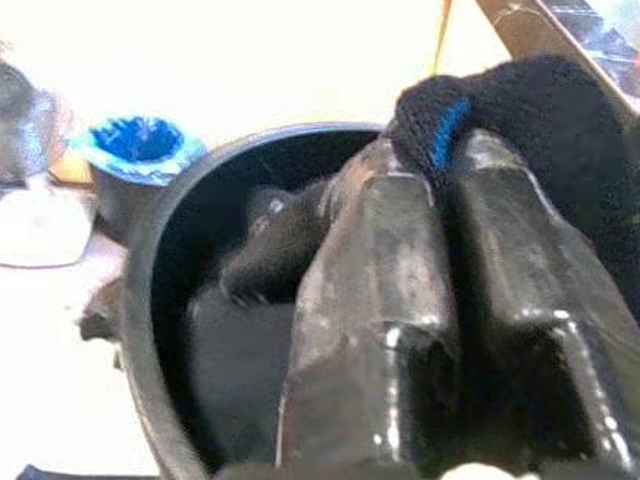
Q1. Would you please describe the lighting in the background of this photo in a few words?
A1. Very bright and overexposed.

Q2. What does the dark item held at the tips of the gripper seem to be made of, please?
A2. Soft fabric, possibly knitted.

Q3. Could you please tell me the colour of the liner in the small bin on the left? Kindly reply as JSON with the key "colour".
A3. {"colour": "blue"}

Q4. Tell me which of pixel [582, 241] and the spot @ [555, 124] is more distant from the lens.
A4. My answer is the spot @ [555, 124].

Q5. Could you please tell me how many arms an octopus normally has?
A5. An octopus normally has eight arms.

